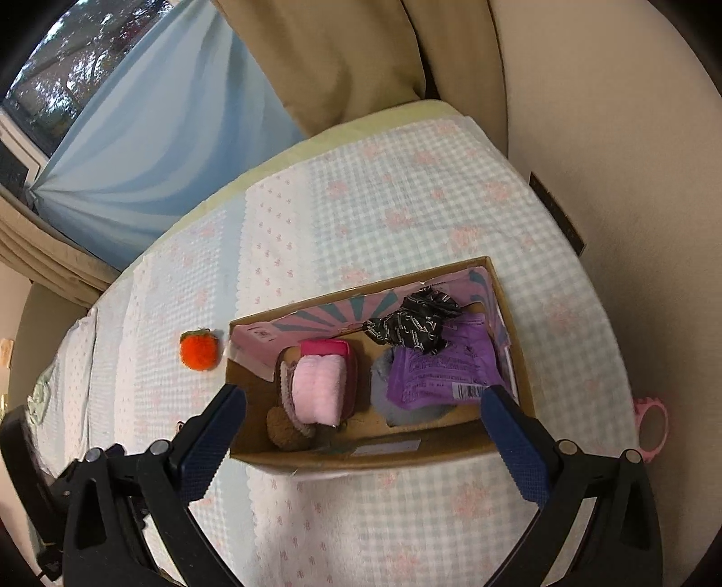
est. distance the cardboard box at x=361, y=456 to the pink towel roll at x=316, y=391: 0.077 m.
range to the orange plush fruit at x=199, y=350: 0.394 m.
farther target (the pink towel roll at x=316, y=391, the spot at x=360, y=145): The spot at x=360, y=145.
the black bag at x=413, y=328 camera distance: 0.243 m.
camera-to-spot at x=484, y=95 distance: 0.455 m.
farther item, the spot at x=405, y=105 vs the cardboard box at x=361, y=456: The spot at x=405, y=105.
